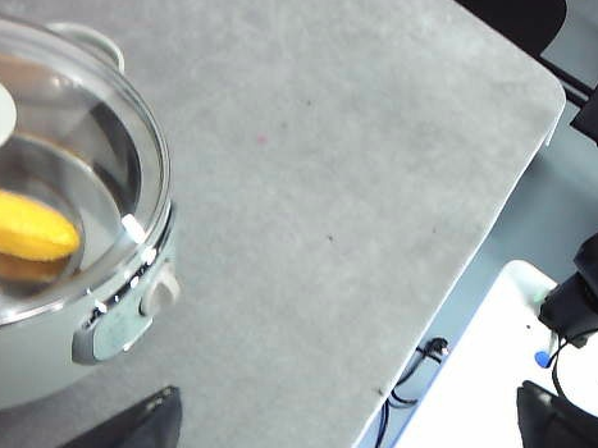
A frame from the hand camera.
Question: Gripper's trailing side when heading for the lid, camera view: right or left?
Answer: right

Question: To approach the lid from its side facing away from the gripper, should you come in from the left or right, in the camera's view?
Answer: left

